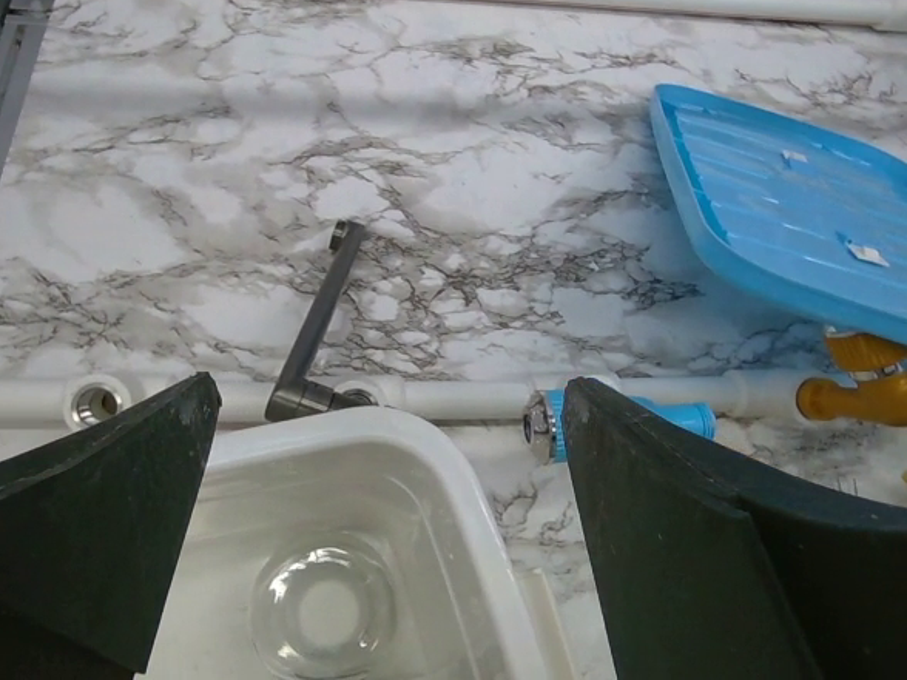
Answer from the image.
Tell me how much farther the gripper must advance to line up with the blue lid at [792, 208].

0.230 meters

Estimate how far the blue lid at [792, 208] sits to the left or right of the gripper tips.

Right: 0.256 meters

